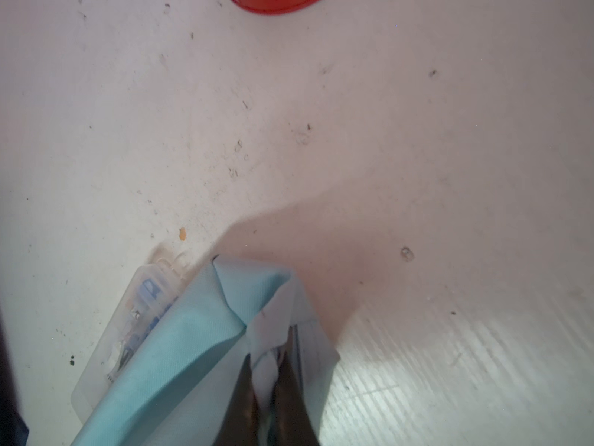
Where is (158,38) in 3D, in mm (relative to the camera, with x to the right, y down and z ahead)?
(-96, -119, 164)

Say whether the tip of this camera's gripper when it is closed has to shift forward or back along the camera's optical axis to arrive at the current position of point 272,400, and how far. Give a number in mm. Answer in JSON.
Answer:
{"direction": "back", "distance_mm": 21}

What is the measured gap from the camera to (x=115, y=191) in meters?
0.178

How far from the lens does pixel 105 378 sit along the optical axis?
0.584ft

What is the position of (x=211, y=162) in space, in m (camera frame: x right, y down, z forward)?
(-0.053, -0.035, 0.151)

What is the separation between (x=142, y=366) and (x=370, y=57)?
0.208 meters

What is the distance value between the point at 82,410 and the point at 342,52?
30.2cm

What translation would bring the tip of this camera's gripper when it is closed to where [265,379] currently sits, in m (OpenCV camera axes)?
(-0.001, -0.006, -0.019)

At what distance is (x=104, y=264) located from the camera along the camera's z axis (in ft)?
0.594

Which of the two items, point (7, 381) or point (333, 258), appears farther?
point (7, 381)

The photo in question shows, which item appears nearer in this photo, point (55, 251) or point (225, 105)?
point (225, 105)

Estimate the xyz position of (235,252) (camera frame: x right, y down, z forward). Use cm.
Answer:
(-3.7, 1.6, 14.5)

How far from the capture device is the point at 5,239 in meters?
0.227

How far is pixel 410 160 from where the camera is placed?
0.118 meters

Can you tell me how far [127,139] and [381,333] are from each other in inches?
8.00

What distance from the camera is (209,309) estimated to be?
0.138 m

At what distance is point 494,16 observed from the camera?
109 millimetres

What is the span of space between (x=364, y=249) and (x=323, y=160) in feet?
0.152

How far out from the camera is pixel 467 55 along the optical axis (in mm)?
112

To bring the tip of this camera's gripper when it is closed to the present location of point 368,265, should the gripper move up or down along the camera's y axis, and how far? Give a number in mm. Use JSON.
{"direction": "up", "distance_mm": 32}

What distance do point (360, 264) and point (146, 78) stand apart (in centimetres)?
18.4

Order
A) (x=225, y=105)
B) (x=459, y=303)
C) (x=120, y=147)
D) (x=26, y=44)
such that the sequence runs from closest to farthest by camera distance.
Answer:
(x=459, y=303) < (x=225, y=105) < (x=120, y=147) < (x=26, y=44)

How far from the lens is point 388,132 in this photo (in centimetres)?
12.1

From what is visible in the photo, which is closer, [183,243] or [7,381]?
[183,243]

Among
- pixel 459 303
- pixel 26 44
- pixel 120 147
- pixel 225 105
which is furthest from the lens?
pixel 26 44

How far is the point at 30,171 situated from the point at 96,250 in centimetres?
11.9

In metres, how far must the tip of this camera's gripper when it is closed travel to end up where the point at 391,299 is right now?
0.061
